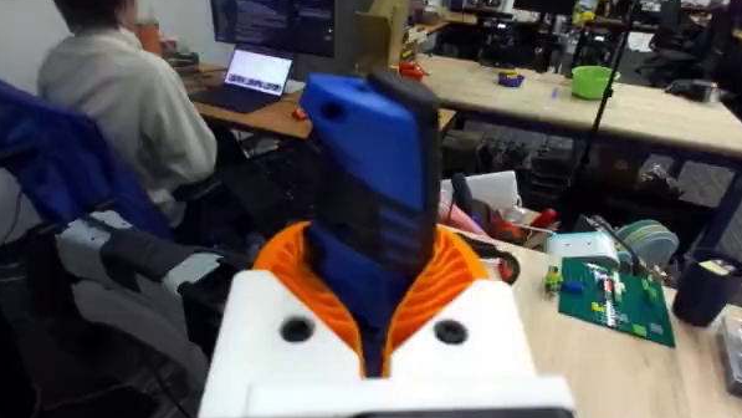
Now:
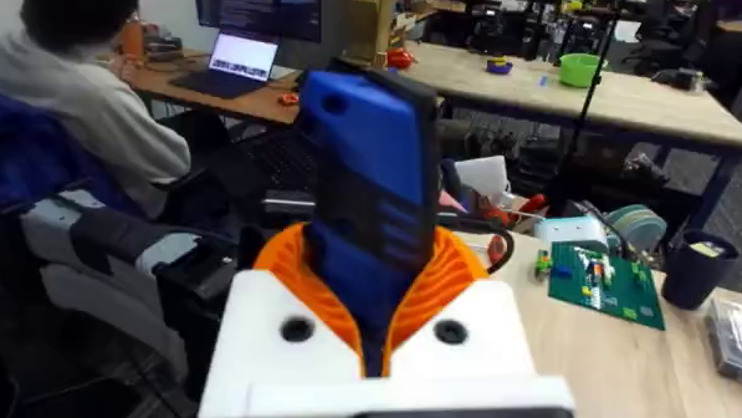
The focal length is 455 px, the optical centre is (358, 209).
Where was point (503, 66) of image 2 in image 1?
[515, 78]
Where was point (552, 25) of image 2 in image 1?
[564, 36]
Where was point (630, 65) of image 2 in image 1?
[644, 75]
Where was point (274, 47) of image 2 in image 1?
[288, 62]
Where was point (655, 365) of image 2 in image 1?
[665, 382]
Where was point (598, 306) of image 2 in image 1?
[608, 323]
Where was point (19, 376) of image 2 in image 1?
[40, 383]
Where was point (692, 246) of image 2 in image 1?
[702, 264]
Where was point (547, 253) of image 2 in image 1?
[557, 268]
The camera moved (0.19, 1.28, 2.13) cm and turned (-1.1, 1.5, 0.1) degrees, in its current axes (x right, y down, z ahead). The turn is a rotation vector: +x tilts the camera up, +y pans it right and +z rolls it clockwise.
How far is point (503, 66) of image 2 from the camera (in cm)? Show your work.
Same point in image 1: (515, 78)
Lens distortion: small
Corrected for the turn = (515, 78) rotated by (1.1, -1.5, -0.1) degrees = (502, 69)
Disparity in y = 69 - 66 = 3 px, too small to triangulate
Depth by eye ≈ 223.9 cm
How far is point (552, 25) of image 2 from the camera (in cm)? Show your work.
Same point in image 1: (564, 36)
Lens distortion: small
Corrected for the turn = (564, 36) rotated by (1.1, -1.5, -0.1) degrees = (551, 28)
Disparity in y = 28 - 25 = 3 px, too small to triangulate
Depth by eye ≈ 386.2 cm
